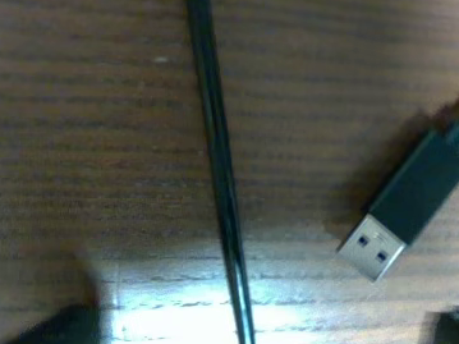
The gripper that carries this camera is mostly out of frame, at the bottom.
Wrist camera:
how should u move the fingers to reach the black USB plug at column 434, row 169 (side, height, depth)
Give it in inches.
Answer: right by 1.7; up by 1.2; forward by 0.9
